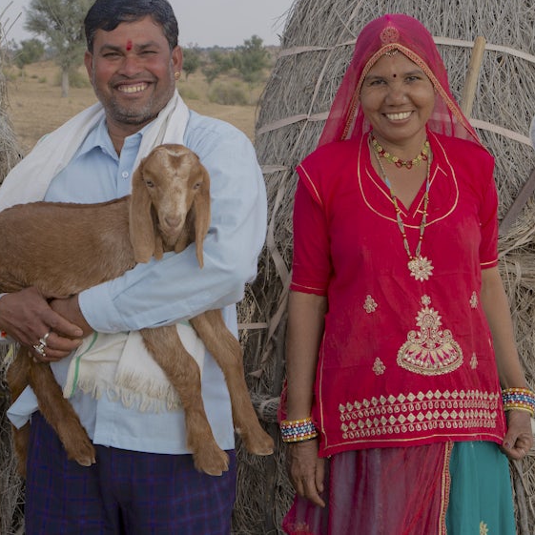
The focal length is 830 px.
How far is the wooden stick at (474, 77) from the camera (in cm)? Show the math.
Endpoints: (481, 36), (464, 115)
Physical size: about 38.2 cm
Size in the image = sqrt((481 - 464)^2 + (115 - 36)^2) = 81 px
Depth = focal length * physical size / size in the image = 830 * 38.2 / 81 = 391.4 cm
